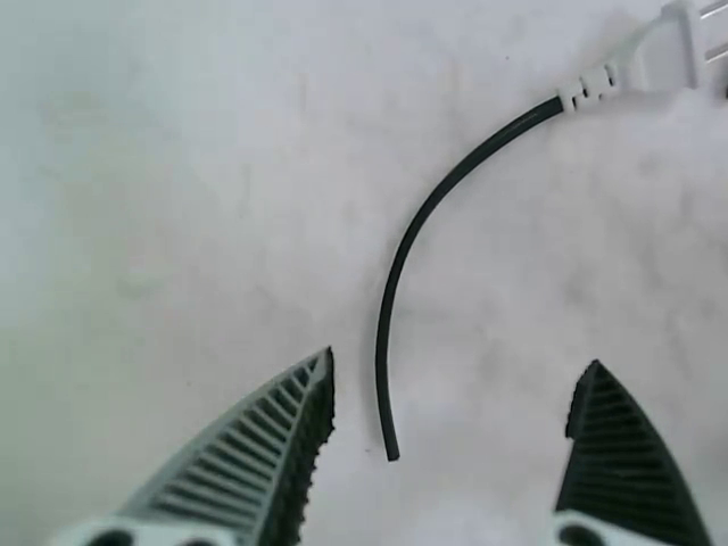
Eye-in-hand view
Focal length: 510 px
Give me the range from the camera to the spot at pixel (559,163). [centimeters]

15.3 centimeters

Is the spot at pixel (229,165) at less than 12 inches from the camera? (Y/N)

Y

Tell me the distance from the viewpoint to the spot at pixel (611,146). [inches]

6.0 inches

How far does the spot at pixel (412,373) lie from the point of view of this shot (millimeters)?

154 millimeters

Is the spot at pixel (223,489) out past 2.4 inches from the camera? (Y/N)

Y

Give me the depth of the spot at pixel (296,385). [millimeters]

111 millimeters

